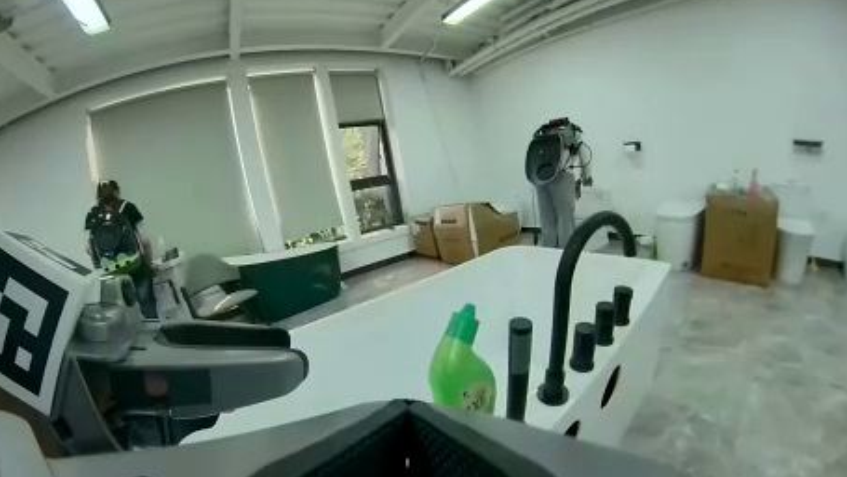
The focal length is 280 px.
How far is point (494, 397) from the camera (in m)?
0.305
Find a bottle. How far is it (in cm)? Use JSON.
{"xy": [460, 366], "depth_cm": 25.9}
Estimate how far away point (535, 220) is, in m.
3.692
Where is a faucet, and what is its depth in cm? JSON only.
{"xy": [561, 313], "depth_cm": 36.1}
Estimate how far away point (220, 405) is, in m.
0.116
